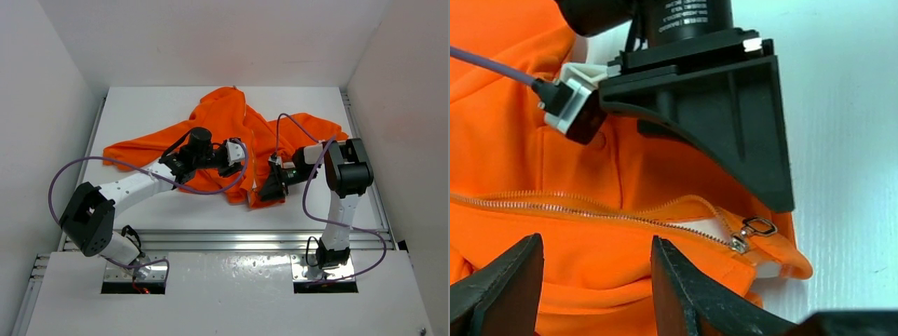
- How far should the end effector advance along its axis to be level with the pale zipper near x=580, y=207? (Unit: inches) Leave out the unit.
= 3.7
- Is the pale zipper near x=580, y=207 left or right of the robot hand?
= left
